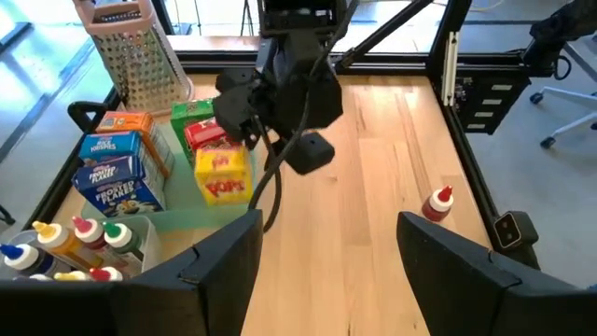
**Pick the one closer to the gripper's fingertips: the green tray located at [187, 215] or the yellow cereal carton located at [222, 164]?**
The yellow cereal carton

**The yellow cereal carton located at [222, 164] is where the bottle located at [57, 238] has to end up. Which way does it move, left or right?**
Right

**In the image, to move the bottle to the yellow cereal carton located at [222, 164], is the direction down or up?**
Up

